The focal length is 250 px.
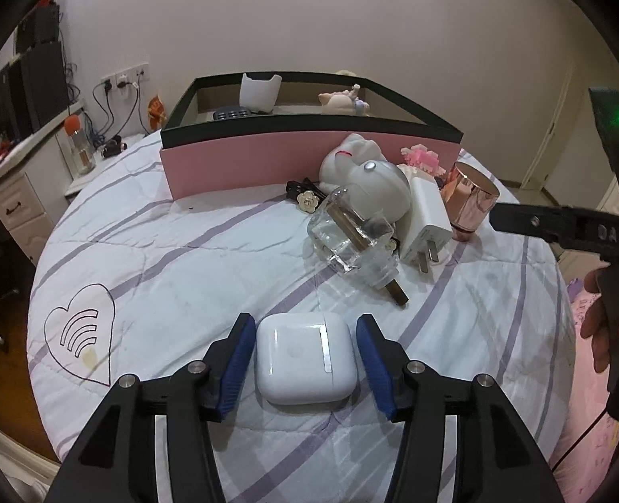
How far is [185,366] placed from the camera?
2.82 inches

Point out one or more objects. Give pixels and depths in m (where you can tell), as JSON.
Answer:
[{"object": "white earbud case", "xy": [305, 363], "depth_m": 0.093}, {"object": "white dome", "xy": [382, 189], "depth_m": 0.140}, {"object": "white charger", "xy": [427, 221], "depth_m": 0.134}, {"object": "glass bottle", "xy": [349, 241]}, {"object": "flower hair clip", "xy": [305, 197], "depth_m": 0.172}, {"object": "white cat figurine", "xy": [346, 157], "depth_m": 0.160}]

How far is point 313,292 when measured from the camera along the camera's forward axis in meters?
0.132

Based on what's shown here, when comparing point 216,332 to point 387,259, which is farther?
point 387,259

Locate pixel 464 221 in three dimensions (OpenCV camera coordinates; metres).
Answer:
(0.122, -0.024, 0.166)

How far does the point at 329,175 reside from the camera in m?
0.172

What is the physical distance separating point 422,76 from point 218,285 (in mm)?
1511

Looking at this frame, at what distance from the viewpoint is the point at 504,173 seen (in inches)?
73.33

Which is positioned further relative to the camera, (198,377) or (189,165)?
(189,165)

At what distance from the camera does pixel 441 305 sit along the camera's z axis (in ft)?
0.438

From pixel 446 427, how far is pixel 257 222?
16.7 centimetres

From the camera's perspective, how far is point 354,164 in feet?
0.520

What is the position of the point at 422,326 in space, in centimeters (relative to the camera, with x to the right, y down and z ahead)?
(6.4, 4.1, 12.3)

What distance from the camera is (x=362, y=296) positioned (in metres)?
0.134

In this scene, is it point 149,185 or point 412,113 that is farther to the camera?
point 412,113

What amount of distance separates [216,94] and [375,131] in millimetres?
262

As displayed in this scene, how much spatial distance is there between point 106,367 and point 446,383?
0.153 meters

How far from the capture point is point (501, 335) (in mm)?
118
